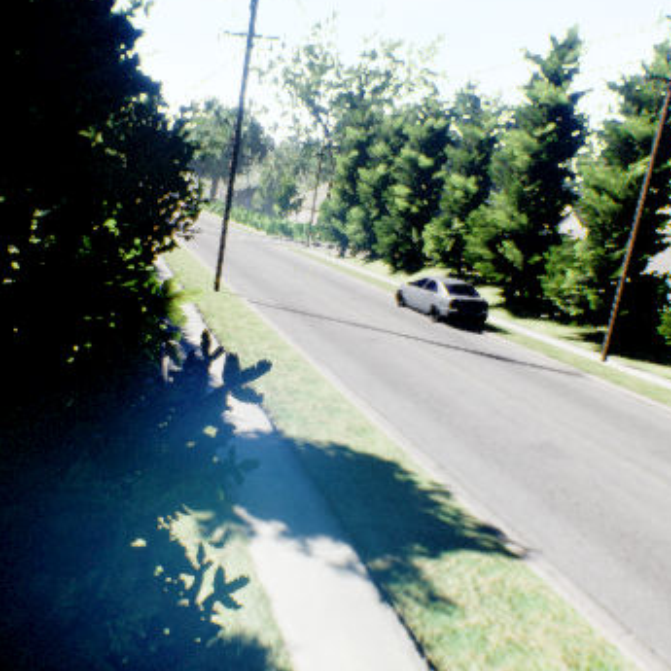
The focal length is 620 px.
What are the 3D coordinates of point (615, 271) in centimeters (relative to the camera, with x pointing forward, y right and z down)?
(2339, 997, -236)

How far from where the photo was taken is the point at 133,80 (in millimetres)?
3422

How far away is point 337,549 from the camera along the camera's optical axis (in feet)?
22.3

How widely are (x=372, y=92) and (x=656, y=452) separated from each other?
57.7m

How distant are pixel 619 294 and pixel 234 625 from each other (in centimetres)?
1903

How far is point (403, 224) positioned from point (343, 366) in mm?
25679

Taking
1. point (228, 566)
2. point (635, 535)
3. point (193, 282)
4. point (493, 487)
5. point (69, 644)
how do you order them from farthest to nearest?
point (193, 282) → point (493, 487) → point (635, 535) → point (228, 566) → point (69, 644)

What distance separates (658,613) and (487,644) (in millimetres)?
2455

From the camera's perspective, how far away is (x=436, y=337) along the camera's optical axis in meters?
21.4

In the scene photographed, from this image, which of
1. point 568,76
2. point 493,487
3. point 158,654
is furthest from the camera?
point 568,76

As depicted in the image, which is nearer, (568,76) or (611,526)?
(611,526)

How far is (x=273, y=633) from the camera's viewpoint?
17.3 feet

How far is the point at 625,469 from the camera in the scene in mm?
11445

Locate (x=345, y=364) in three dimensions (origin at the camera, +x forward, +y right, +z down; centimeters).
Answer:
(1544, 19, 70)

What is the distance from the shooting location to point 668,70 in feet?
74.2

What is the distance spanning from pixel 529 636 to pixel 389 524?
2.02 meters

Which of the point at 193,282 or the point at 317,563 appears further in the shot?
the point at 193,282

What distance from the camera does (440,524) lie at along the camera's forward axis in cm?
783

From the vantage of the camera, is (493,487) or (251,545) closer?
(251,545)

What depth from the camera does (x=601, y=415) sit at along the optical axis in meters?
14.9

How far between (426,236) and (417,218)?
12.0 ft

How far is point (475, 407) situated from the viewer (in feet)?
44.8

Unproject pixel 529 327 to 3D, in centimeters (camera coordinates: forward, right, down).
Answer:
(2730, 814, -38)
